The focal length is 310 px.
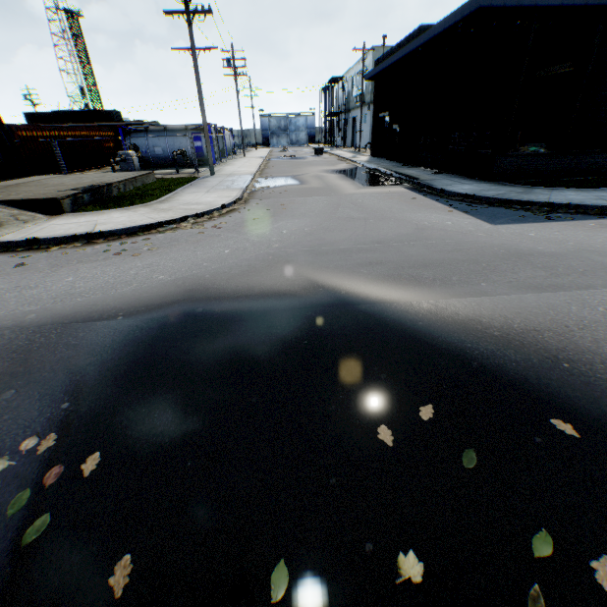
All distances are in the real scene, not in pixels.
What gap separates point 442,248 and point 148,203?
32.0 feet

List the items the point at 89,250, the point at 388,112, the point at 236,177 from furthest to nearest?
the point at 388,112, the point at 236,177, the point at 89,250

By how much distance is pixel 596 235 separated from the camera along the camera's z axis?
6.82m

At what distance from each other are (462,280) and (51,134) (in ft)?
86.3

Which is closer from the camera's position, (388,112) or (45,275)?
(45,275)

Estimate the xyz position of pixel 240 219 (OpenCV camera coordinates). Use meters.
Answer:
(-1.87, -2.49, 9.31)

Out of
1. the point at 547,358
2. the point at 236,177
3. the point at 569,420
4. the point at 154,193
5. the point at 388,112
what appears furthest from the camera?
the point at 388,112

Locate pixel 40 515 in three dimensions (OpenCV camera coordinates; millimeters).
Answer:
(-1730, 1393, 2105)

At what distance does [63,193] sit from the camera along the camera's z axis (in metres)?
10.6

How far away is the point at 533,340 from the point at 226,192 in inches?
471

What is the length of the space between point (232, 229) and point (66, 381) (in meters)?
5.82

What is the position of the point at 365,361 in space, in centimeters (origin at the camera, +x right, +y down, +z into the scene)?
(67, 62, 335)

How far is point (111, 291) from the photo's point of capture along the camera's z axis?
5.17 meters

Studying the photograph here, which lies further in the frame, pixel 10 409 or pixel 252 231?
pixel 252 231

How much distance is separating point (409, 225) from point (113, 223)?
7904 mm

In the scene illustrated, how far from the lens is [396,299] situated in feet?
15.0

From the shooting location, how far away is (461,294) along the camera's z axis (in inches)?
182

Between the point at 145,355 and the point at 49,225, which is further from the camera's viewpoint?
the point at 49,225

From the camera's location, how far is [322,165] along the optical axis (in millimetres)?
24366

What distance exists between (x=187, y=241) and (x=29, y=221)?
515cm

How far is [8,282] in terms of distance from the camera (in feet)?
18.6

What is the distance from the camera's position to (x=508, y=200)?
966cm

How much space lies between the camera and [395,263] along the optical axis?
5779 mm
